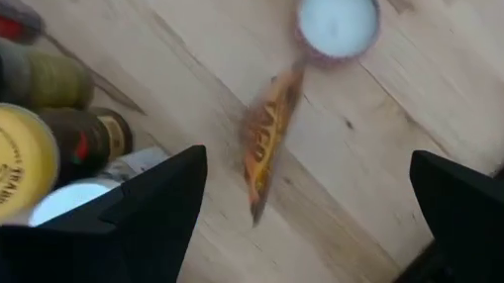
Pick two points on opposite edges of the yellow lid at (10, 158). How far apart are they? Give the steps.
Physical size: about 4.5 cm
Opposite edges: (10, 105), (10, 216)
Apparent size = 216 - 105 = 111 px
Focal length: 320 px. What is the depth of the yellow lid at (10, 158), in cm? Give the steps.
Depth = focal length * physical size / apparent size = 320 * 4.5 / 111 = 13.0 cm
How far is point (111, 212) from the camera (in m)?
0.062
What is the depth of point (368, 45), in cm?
22.3
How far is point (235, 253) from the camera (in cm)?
24.1
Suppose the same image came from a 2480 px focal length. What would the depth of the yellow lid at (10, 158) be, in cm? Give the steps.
Depth = focal length * physical size / apparent size = 2480 * 4.5 / 111 = 100.5 cm
